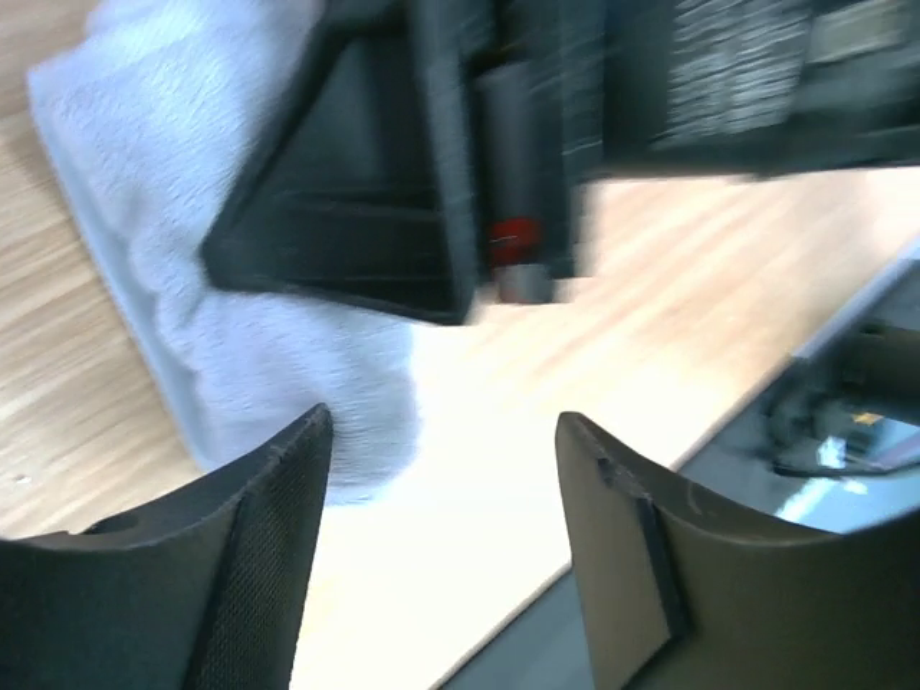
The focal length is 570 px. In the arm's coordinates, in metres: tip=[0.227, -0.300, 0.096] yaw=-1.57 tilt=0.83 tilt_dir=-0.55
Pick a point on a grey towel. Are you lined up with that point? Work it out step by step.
Grey towel: at (148, 114)
Going straight down, the gripper lands at: (417, 400)
Offset right in the image ≈ -0.062 m
Offset up in the image ≈ 0.076 m
Image right, in the arm's axes = (cos(yaw), sin(yaw)) = (cos(-1.57), sin(-1.57)) = (0.001, -1.000)
Image up, in the arm's axes = (-sin(yaw), cos(yaw)) = (1.000, 0.001)
Move = offset right * image right + offset up * image up = -0.062 * (0.001, -1.000) + 0.076 * (1.000, 0.001) = (0.076, 0.062) m
New position = tip + move = (0.227, -0.300) + (0.076, 0.062) = (0.303, -0.238) m
Length of the move = sqrt(0.076^2 + 0.062^2) = 0.098 m
Lined up (within 0.02 m)? 0.098 >= 0.02, so no
